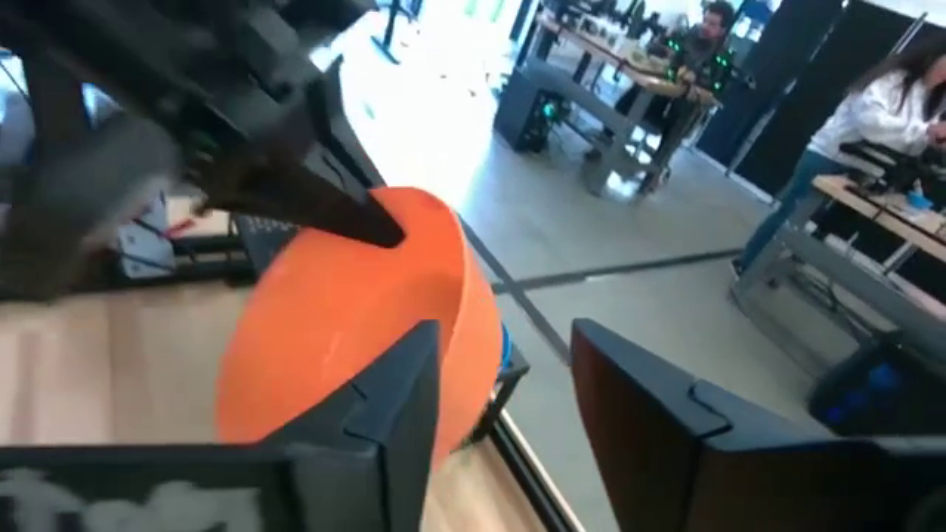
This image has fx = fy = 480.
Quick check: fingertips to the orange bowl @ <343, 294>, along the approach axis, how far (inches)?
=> 4.2
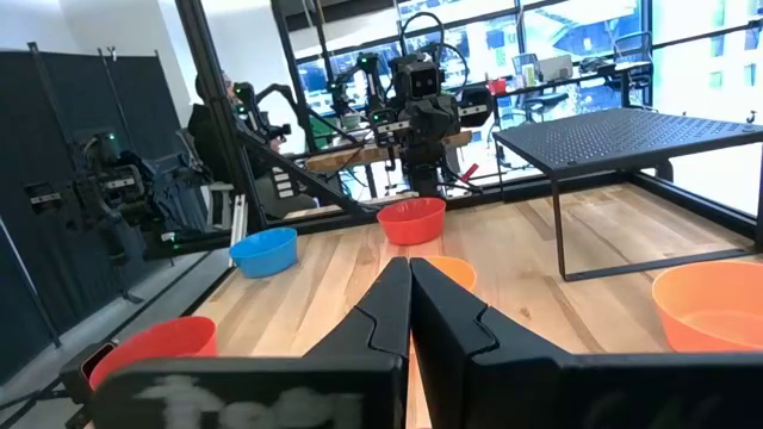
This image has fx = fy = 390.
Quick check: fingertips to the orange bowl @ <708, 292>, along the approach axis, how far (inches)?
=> 7.8
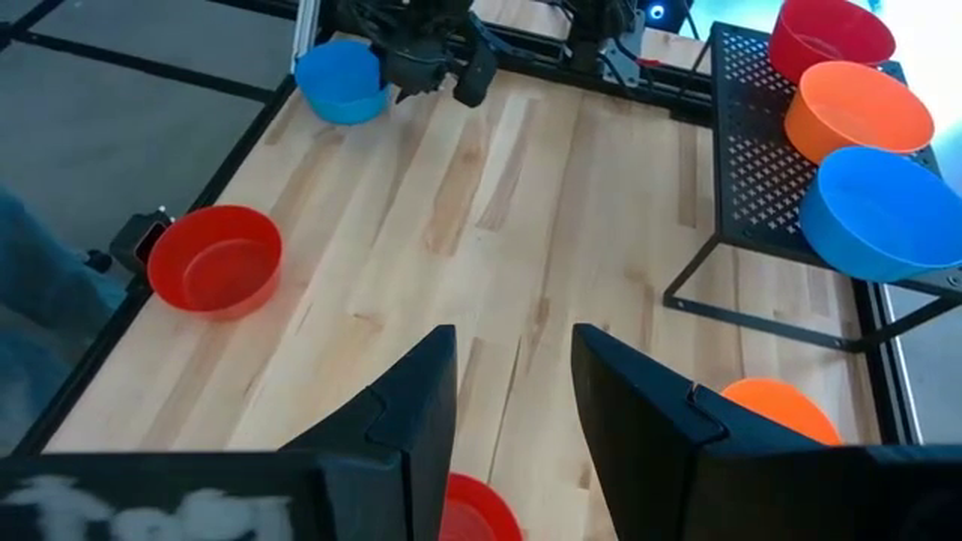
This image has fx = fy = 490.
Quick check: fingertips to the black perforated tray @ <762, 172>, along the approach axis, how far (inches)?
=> 14.1
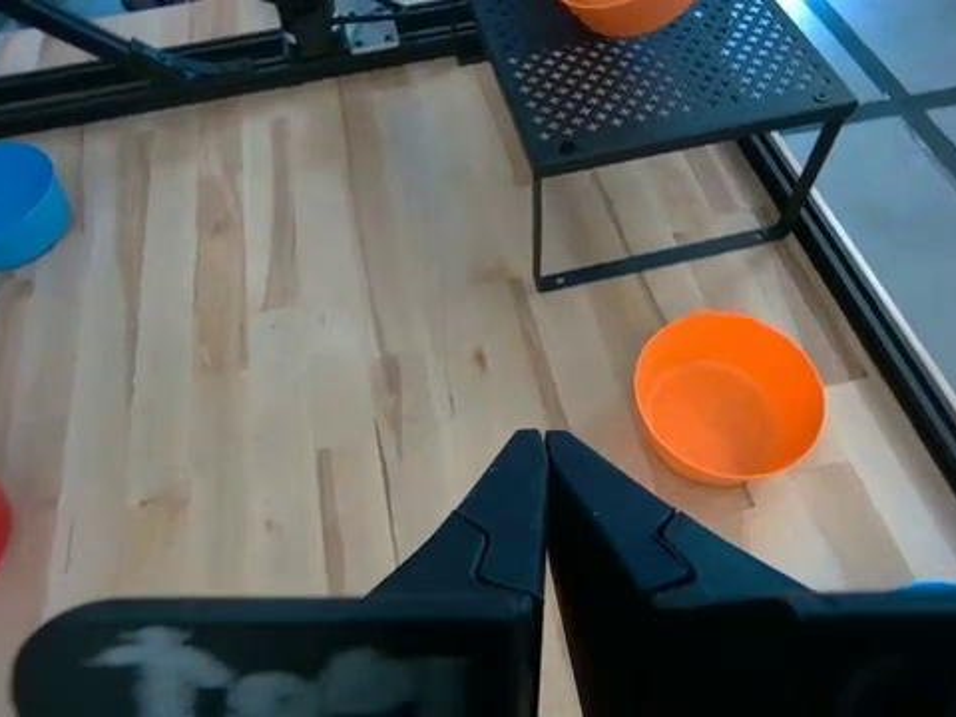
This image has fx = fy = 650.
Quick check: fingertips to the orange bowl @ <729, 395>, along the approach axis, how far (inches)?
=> 12.7
